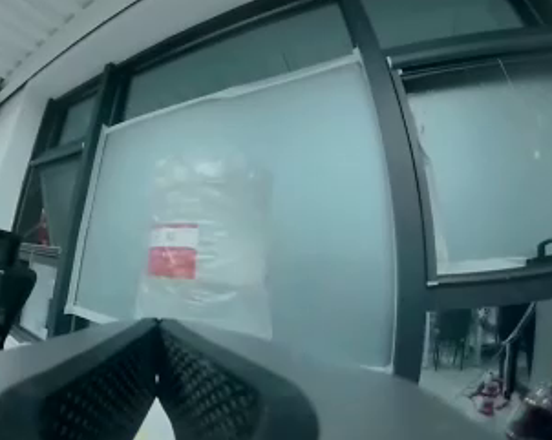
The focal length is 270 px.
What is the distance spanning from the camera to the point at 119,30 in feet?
4.320

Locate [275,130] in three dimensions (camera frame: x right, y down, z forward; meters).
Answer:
(0.009, -0.380, 1.186)

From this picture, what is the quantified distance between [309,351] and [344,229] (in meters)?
0.438

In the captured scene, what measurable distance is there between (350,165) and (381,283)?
1.399 feet

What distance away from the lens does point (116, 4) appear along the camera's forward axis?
47.24 inches

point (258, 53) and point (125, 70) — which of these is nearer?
point (258, 53)

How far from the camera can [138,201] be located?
4.306ft

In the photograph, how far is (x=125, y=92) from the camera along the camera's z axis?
5.421 feet

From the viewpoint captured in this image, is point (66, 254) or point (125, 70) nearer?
point (66, 254)

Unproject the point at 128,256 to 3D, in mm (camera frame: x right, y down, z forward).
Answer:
(-718, 204, 1255)

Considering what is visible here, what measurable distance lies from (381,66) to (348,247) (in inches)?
26.46

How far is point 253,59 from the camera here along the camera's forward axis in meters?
1.407

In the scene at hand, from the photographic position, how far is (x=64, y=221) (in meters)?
1.556

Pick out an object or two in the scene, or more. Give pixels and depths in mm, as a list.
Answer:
- bottle (201, 245): 463 mm

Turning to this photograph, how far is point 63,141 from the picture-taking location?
179.8cm

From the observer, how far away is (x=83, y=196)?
1.376 metres

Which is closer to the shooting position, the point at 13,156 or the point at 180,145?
the point at 180,145

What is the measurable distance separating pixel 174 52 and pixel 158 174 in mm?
1519
